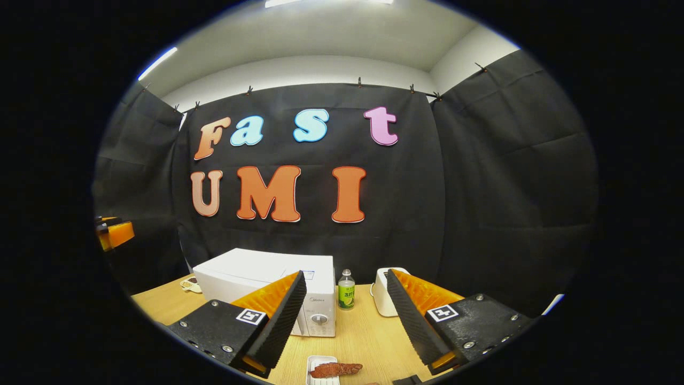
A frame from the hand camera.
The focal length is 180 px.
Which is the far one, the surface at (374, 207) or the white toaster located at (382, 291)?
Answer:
the surface at (374, 207)
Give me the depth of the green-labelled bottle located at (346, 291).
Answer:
approximately 50.7 cm
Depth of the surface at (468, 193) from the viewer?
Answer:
approximately 72.3 cm
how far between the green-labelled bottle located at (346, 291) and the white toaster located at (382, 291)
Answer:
approximately 12.5 cm
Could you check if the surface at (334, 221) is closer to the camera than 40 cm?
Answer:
no
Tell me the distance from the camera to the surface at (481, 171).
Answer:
approximately 64.7 cm
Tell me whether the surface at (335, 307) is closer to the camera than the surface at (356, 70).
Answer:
yes
